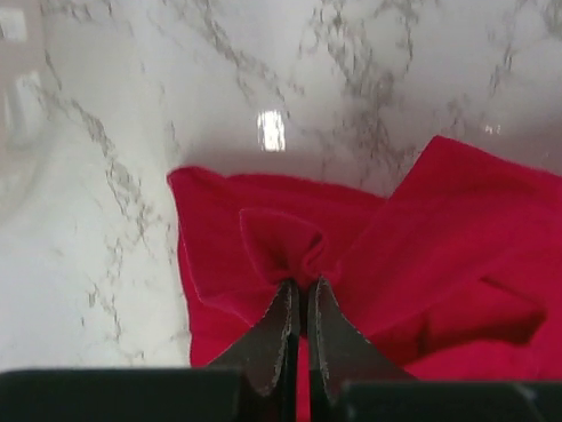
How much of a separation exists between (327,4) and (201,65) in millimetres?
76

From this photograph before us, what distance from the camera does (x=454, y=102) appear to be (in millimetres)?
240

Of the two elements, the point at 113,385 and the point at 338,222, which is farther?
the point at 338,222

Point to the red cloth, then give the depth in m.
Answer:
(302, 255), 0.152 m

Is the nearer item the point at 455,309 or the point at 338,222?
the point at 338,222

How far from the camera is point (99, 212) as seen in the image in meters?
0.296

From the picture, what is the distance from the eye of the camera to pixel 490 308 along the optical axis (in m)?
0.261

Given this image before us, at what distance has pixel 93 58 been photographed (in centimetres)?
26.5

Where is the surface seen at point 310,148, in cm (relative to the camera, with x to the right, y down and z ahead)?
(1.7, -3.6, 26.1)

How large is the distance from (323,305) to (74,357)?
29.7cm

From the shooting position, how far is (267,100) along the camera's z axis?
0.840ft

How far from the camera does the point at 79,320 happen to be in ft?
1.077

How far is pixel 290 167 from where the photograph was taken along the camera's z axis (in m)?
0.266

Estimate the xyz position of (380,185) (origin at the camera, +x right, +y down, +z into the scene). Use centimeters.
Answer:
(5.9, -1.5, 26.1)

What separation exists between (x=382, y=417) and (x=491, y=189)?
201mm

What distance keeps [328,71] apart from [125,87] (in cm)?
11.8

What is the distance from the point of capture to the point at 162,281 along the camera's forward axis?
1.005 feet
